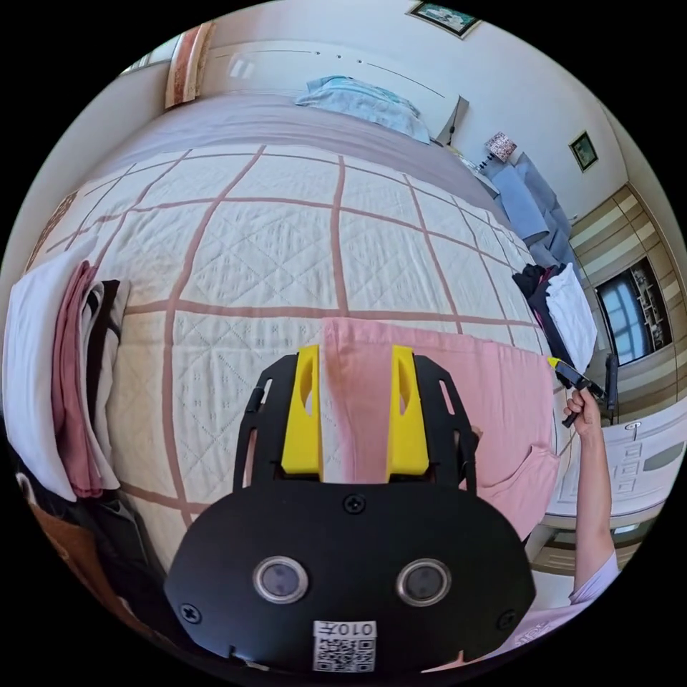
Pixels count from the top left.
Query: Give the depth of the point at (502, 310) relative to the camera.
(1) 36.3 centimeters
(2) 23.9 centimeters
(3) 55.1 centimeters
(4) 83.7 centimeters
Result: (1) 36.3 centimeters
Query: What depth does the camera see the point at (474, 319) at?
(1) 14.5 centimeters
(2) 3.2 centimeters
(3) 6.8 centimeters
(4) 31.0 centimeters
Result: (4) 31.0 centimeters
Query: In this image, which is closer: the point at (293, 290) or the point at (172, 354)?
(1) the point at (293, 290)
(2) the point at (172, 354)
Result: (2) the point at (172, 354)
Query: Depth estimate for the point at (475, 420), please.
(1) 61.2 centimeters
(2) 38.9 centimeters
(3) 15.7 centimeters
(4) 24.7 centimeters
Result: (4) 24.7 centimeters
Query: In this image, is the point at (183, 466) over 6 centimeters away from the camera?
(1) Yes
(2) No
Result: (1) Yes
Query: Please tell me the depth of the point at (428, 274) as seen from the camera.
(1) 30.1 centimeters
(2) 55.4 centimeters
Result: (1) 30.1 centimeters
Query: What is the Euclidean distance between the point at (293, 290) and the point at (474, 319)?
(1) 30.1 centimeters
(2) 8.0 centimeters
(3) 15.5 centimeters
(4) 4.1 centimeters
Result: (1) 30.1 centimeters
